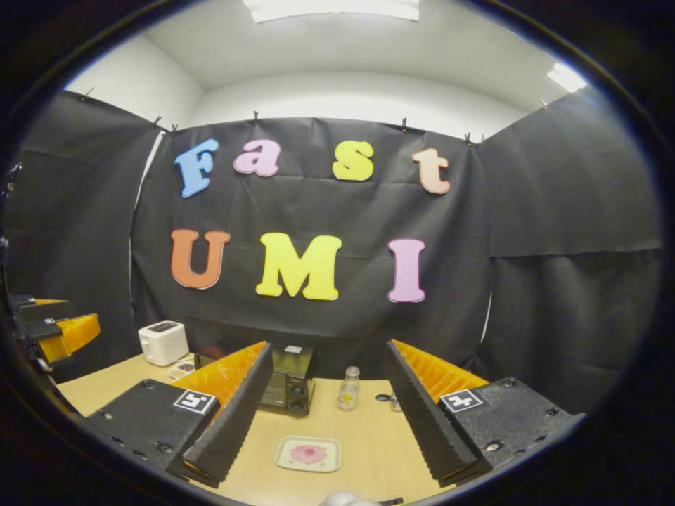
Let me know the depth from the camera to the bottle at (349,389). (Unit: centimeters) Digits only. 55.4
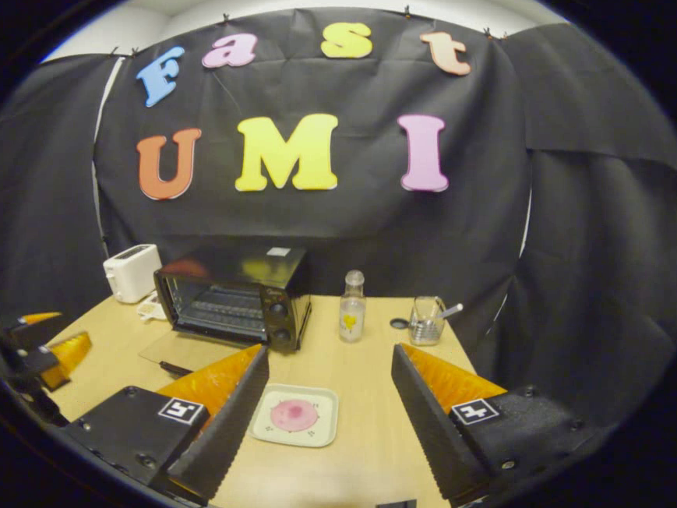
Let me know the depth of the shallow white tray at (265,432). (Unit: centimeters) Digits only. 29.6
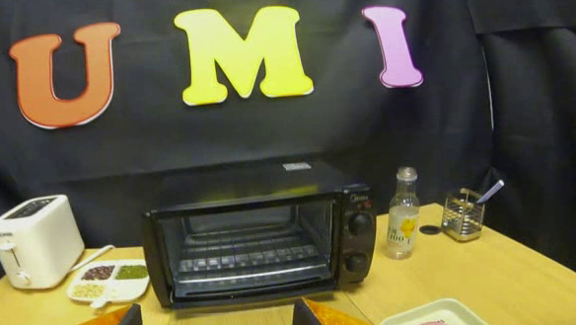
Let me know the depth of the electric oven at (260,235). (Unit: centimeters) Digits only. 55.2
